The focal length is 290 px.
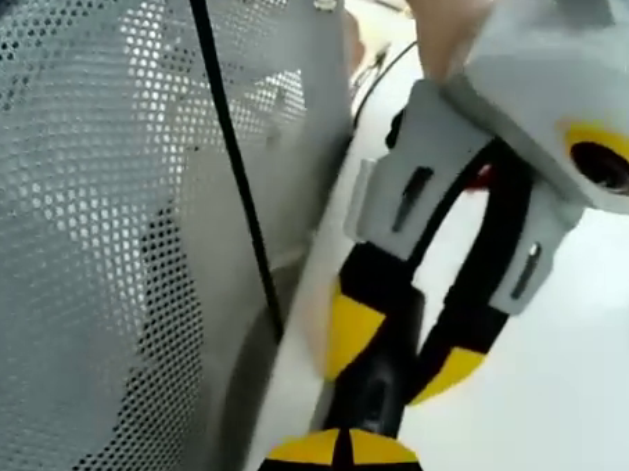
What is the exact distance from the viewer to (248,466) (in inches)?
3.96

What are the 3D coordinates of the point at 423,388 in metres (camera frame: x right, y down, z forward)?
(0.050, 0.069, 0.115)

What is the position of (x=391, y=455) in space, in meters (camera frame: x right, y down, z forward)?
(0.023, 0.067, 0.069)

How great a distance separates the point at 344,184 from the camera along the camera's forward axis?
0.19 meters

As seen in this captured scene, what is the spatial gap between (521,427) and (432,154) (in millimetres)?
201

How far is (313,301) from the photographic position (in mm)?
147

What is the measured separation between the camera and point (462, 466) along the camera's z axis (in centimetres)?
11.9

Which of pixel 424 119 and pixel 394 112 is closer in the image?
pixel 424 119

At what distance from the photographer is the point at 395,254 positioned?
0.10m

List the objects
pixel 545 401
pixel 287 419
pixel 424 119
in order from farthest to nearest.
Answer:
pixel 545 401, pixel 287 419, pixel 424 119

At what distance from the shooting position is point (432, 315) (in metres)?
0.16

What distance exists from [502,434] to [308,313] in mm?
158

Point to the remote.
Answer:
(380, 395)

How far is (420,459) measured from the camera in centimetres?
11.9

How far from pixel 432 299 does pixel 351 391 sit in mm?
82

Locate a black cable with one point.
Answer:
[234,166]

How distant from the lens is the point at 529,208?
0.09 m

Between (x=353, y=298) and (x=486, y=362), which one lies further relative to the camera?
(x=486, y=362)

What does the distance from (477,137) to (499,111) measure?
0.88 inches
